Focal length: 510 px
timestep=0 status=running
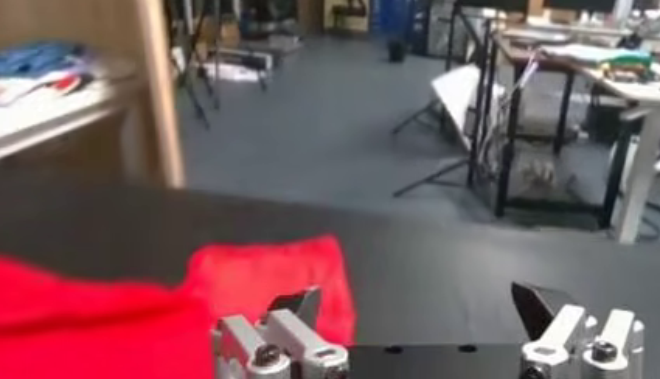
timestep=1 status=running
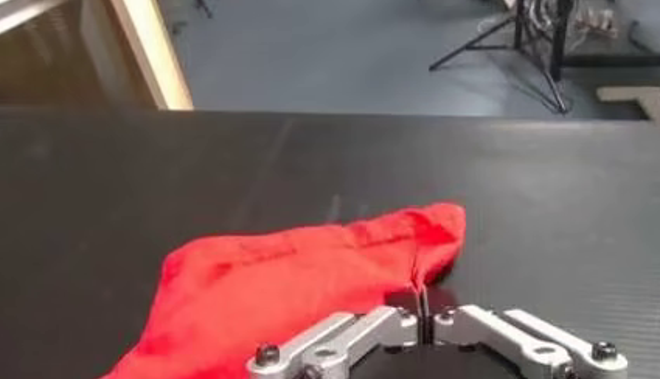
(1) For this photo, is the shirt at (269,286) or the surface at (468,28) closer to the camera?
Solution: the shirt at (269,286)
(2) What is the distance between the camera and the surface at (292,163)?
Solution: 0.32 m
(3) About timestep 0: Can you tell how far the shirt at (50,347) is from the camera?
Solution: 0.41 m
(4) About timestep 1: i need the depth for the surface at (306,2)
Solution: 3.04 m
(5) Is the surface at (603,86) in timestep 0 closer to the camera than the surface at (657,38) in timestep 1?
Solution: yes
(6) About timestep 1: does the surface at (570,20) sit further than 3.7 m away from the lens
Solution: no
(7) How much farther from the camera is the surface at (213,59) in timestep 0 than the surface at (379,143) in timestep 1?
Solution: 4.55 m
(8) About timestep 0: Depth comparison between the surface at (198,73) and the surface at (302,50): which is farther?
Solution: the surface at (302,50)
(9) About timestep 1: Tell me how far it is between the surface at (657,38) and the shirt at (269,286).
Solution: 2.52 m
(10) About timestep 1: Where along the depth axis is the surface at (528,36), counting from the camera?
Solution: 1.99 m
